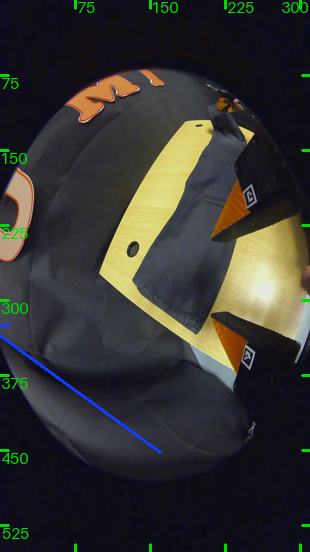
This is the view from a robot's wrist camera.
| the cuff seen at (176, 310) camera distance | 29.5 cm |
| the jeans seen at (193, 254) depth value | 30.3 cm |
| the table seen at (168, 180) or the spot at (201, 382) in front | the table seen at (168, 180) |
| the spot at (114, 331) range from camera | 58.9 cm |
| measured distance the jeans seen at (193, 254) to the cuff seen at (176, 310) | 13.4 cm |
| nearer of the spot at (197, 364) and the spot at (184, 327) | the spot at (184, 327) |
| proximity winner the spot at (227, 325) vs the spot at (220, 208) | the spot at (227, 325) |
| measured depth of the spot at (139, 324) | 73.5 cm |
